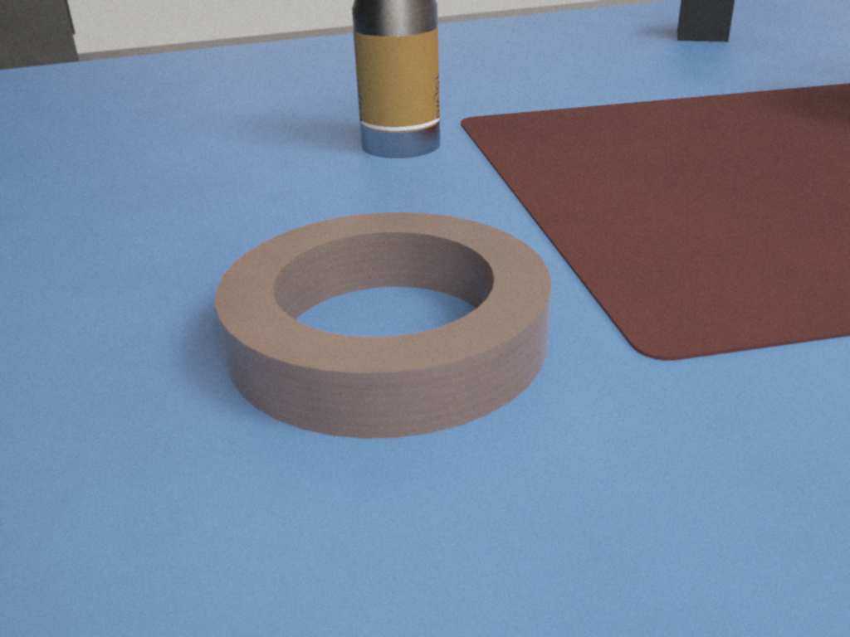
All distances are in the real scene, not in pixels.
From the spot at pixel (563, 316) to the spot at pixel (373, 30) it is 20.6 cm.
The camera sees the spot at pixel (794, 400) at a depth of 25.5 cm.
The estimated depth of the spot at pixel (563, 316) from the camera is 30.3 cm.
In this photo, of the spot at pixel (823, 344) and the spot at pixel (221, 506), the more distant one is the spot at pixel (823, 344).
The spot at pixel (519, 315) sits 25.7 cm from the camera.
The estimated depth of the spot at pixel (246, 351) from the camera is 24.8 cm.
